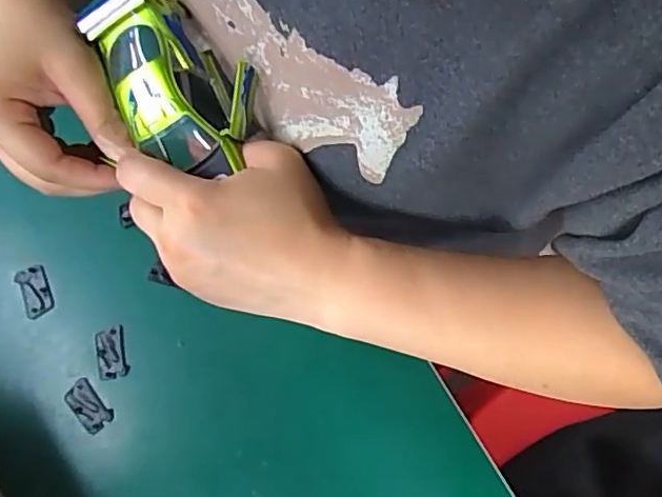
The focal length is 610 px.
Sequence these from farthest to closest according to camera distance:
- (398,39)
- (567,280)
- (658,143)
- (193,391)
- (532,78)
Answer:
(193,391)
(567,280)
(398,39)
(532,78)
(658,143)

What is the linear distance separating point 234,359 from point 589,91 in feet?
0.98

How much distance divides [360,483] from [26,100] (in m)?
0.29

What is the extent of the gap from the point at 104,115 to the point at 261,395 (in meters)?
0.20

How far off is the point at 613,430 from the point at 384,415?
1.113 ft

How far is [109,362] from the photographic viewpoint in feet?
1.39

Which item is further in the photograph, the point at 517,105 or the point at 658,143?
the point at 517,105

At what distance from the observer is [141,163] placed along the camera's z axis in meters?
0.31

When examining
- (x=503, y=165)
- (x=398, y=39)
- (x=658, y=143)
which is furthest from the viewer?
(x=503, y=165)

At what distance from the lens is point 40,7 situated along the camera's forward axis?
332mm

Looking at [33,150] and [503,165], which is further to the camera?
[33,150]

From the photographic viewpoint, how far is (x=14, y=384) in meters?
0.42

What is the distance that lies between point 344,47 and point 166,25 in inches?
4.46

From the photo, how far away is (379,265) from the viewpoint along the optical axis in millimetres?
307

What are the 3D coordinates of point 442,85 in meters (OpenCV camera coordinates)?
(0.045, -0.065, 0.237)

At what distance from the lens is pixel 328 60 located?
0.27 metres

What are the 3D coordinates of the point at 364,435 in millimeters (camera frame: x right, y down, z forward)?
(24, 122, 398)

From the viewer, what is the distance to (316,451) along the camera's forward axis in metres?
0.40

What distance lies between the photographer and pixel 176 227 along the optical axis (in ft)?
0.98

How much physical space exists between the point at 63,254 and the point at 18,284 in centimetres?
3.4

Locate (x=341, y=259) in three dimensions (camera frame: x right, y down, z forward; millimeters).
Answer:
(7, 5, 306)

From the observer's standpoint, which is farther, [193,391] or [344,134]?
[193,391]

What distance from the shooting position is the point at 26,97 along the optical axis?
324 millimetres
